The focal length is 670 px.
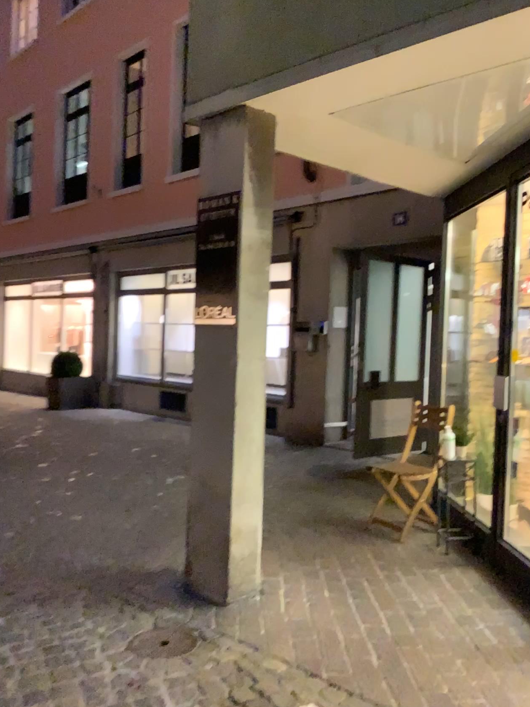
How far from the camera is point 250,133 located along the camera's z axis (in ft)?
10.6

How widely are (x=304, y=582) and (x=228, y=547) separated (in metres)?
0.59

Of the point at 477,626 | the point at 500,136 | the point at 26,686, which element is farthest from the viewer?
the point at 500,136

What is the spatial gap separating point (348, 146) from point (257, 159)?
2.21 ft

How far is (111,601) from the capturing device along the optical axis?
3350 mm

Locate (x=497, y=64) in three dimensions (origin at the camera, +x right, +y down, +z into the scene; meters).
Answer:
(0.88, -1.09, 2.53)

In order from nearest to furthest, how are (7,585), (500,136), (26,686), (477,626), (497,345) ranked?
(26,686) < (477,626) < (500,136) < (7,585) < (497,345)

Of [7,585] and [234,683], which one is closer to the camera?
[234,683]

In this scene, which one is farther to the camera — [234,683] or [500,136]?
[500,136]

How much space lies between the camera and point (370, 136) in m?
3.50

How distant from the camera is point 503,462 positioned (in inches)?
151

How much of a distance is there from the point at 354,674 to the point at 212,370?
145 cm

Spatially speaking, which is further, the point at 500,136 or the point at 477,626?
the point at 500,136

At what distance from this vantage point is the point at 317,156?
12.7ft

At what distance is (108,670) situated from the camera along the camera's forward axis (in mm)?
2643

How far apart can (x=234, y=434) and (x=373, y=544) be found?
1617 millimetres

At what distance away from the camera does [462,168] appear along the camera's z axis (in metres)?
4.03

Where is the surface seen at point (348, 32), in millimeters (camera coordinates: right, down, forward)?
(333, -1279, 2668)

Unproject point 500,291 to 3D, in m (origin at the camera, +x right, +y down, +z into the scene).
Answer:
(1.34, -0.35, 3.84)

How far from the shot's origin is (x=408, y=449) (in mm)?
4860

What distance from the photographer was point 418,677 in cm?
263

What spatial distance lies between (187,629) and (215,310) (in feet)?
4.77

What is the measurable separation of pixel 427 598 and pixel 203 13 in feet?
10.3
